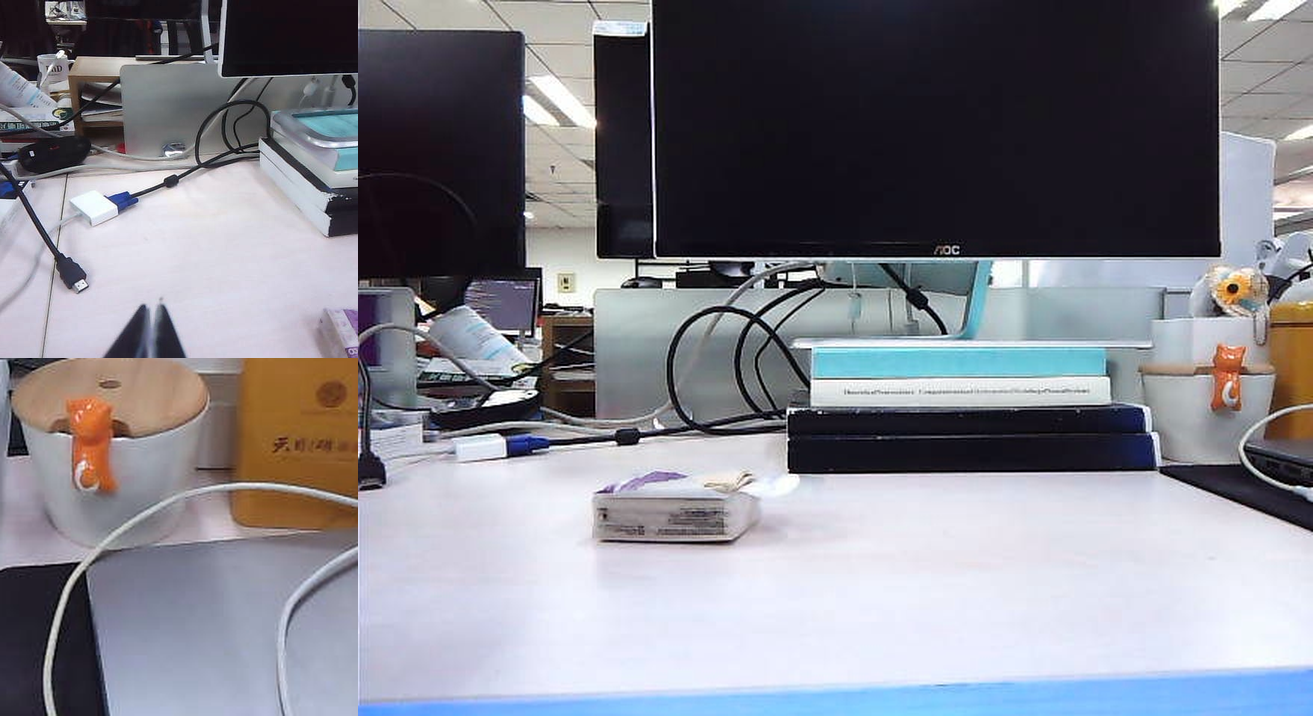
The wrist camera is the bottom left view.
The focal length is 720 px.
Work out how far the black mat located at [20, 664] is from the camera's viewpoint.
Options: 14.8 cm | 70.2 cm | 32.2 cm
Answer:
32.2 cm
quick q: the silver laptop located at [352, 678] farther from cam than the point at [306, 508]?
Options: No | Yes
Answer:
No
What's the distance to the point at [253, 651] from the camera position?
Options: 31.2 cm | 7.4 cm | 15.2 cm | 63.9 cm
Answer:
31.2 cm
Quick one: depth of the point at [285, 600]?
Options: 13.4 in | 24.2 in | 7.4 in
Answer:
13.4 in
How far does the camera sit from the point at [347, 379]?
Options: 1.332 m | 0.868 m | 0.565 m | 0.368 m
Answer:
0.368 m
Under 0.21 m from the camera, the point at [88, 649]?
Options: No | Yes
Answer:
No
